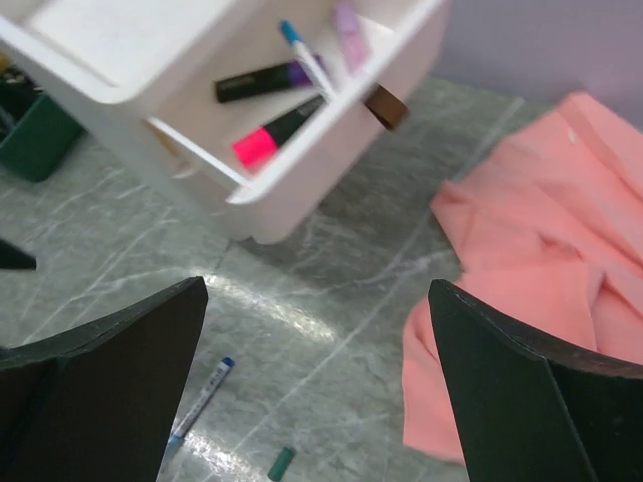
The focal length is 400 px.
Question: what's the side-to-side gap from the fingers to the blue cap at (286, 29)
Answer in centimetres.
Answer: Left by 3.7 centimetres

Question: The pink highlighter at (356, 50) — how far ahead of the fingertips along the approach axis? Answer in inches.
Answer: 11.5 inches

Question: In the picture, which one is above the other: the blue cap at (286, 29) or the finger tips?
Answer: The blue cap at (286, 29)

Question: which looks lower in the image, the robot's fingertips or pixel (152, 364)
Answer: Pixel (152, 364)

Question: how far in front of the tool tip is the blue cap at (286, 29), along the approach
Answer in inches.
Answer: 11.9 inches

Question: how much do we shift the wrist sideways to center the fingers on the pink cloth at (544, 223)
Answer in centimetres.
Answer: Right by 24.0 centimetres

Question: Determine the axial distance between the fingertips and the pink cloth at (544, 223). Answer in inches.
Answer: 8.3 inches

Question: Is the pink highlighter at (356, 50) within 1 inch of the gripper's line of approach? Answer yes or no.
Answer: No

